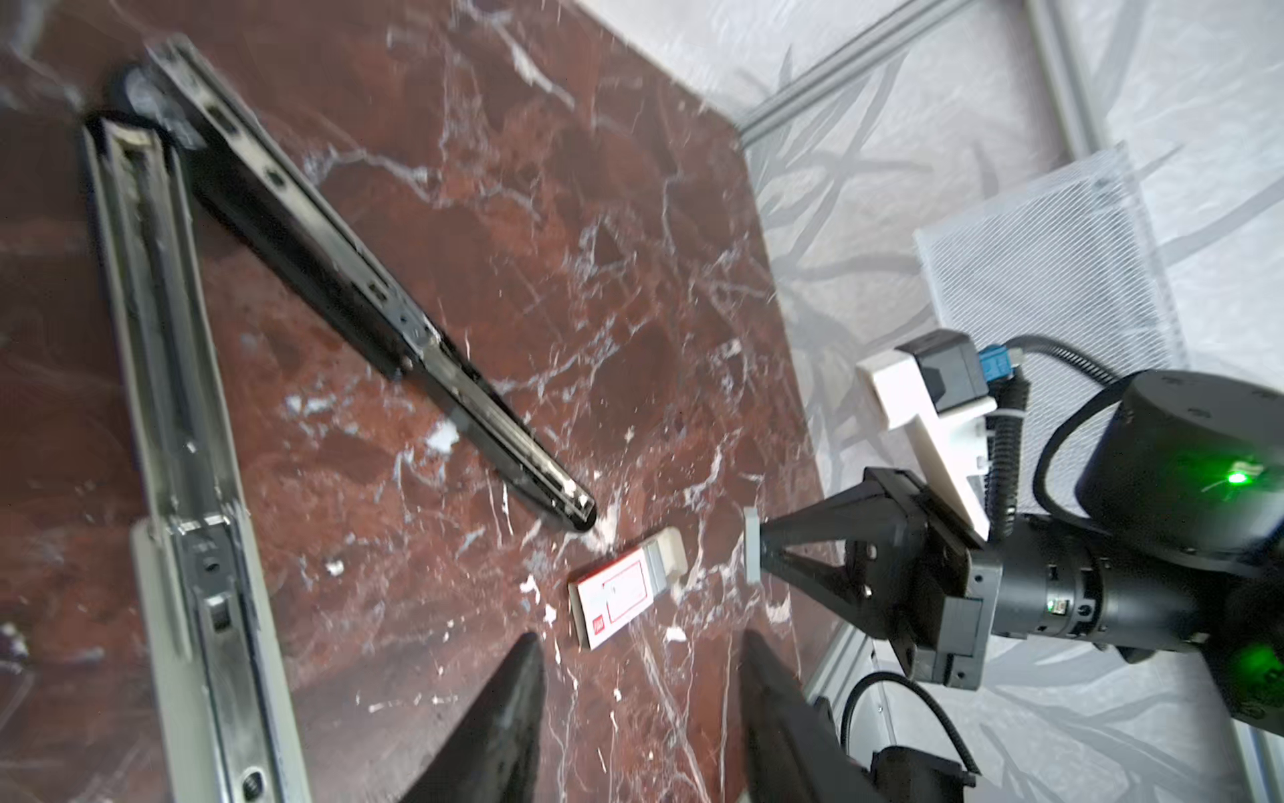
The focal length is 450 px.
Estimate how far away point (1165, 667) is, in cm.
51.1
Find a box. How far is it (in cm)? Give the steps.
Location: (612, 595)
Endpoints: (614, 560), (643, 611)
Size in the image = sqrt((643 - 614)**2 + (611 - 560)**2) = 59 px
Actual size ~ 4.4 cm
Depth = focal length * actual size / size in the image = 450 * 4.4 / 59 = 33.6 cm
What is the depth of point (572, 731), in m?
0.283
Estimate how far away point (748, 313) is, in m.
0.602
